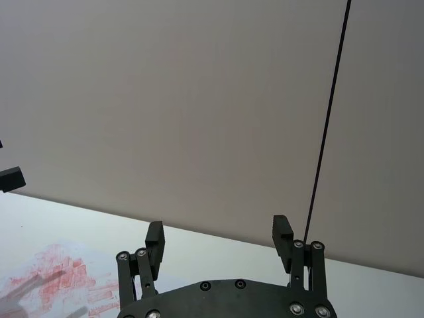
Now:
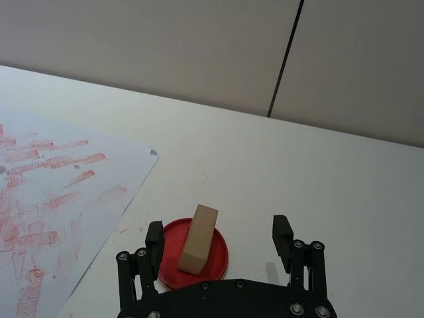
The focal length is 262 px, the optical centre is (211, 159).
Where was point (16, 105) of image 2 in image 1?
[96, 245]
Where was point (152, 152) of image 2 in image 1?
hidden
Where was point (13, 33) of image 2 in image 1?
[100, 187]
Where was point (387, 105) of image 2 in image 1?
[413, 246]
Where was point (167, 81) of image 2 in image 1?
[213, 223]
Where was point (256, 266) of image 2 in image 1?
out of view
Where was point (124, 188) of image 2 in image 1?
out of view
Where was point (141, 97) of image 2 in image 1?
[192, 236]
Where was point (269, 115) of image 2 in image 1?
hidden
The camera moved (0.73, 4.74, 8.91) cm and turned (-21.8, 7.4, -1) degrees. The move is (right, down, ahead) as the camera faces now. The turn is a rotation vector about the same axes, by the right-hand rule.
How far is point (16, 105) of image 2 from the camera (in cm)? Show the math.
In image 1: (96, 245)
Lens distortion: small
Without the rotation = (96, 245) rotated by (21.8, -7.4, 1) degrees = (59, 142)
Shift in x = 59 - 16 = 43 px
Pixels from centre = 59 - 211 = -152 px
Depth = (focal length * move right - pixels from centre * move ahead) / shift = (262 * 0.73 - (-152) * 8.91) / 43 = (191.26 - (-1354.32)) / 43 = 1545.58 / 43 = 35.9 cm
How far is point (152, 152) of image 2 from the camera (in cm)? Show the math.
In image 1: hidden, so can't triangulate
Depth by eye ~ 31.5 cm
